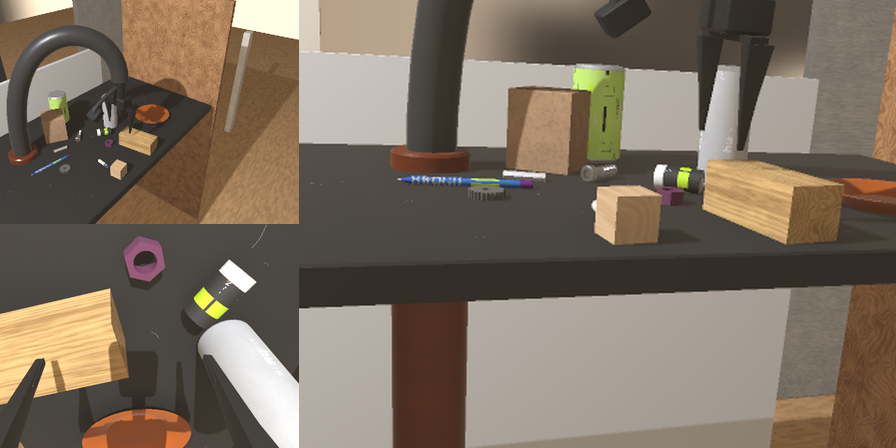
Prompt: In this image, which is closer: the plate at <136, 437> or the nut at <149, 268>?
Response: The nut

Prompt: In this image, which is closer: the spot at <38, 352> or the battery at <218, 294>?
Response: The spot at <38, 352>

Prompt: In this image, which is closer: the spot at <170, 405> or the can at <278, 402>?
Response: The can at <278, 402>

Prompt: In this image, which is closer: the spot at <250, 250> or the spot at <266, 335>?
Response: The spot at <250, 250>

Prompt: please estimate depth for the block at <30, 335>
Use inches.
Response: 5.7 inches

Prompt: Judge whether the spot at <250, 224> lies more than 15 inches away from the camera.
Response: No

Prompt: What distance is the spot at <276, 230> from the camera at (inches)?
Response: 6.7 inches

